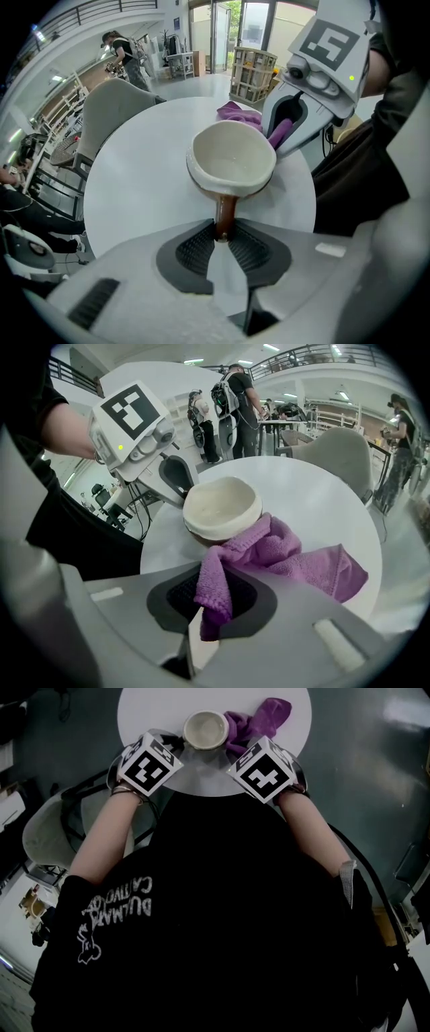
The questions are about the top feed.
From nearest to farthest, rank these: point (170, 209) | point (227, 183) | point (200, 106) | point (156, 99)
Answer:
point (227, 183)
point (170, 209)
point (200, 106)
point (156, 99)

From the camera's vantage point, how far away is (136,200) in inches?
5.49

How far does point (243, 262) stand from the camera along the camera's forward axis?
0.075m

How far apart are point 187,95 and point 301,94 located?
2390mm

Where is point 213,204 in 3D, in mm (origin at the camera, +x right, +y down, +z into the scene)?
(-7, 52, 147)

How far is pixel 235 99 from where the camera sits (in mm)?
1741

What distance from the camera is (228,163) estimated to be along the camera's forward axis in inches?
5.15

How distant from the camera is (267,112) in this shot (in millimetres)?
137

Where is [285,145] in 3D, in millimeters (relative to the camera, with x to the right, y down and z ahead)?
(90, -33, 120)

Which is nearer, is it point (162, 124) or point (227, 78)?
point (162, 124)

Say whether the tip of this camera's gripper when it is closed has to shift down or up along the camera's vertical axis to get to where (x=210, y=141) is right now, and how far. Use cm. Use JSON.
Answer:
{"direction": "up", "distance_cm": 9.0}

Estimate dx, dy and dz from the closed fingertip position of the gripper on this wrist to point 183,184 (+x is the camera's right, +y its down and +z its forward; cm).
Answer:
(-6.6, -2.9, 4.9)

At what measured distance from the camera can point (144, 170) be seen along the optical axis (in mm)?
165

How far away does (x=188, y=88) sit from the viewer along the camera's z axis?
1.987 meters

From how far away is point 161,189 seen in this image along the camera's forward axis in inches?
6.02

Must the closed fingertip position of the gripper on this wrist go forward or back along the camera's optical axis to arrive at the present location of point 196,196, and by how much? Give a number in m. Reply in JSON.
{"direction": "forward", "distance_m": 0.042}

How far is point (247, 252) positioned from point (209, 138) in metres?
0.125

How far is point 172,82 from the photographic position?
224.1 centimetres

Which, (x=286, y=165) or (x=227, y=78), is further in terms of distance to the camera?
(x=227, y=78)

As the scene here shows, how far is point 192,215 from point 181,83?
10.847 feet

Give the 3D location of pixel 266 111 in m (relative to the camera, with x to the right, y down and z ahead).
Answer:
(0.076, -0.093, 0.138)

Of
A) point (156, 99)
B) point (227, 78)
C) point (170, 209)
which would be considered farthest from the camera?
point (227, 78)

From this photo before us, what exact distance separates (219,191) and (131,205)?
15.7cm

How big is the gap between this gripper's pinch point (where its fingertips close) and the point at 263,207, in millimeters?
70

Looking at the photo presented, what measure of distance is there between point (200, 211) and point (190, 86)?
2945 millimetres

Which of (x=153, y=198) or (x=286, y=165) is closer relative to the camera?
(x=153, y=198)

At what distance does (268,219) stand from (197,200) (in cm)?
11.3
